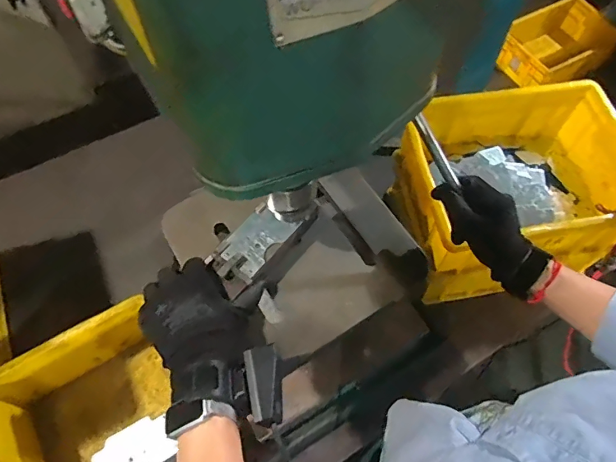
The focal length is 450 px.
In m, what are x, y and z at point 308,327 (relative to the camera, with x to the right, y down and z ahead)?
(0.000, 0.106, 0.494)

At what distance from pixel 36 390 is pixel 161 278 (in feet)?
1.366

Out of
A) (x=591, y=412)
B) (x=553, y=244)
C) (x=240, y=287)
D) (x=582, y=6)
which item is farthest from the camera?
(x=582, y=6)

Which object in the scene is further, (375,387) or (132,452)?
(375,387)

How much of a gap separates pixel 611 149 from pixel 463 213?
425 millimetres

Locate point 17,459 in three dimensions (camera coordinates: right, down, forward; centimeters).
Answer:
(-39.4, 31.1, 64.0)

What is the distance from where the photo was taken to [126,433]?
0.511 metres

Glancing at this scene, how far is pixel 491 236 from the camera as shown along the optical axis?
0.473 meters

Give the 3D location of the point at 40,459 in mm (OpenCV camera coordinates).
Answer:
(-389, 333, 682)

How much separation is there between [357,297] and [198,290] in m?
0.176

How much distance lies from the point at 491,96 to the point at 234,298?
0.521 m

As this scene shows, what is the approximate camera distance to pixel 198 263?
0.486 m

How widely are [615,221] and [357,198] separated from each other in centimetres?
37.0

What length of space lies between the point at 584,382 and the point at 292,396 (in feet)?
1.440

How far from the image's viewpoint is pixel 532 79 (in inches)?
81.07

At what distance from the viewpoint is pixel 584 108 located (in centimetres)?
73.8

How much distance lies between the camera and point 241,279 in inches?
19.04

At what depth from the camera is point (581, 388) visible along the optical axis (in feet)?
1.026

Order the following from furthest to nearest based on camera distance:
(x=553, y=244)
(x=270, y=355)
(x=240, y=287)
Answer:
(x=553, y=244) > (x=240, y=287) > (x=270, y=355)

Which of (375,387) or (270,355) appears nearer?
(270,355)

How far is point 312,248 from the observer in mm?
542

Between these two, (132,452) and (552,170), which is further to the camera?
(552,170)

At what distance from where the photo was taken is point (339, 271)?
53.5 cm
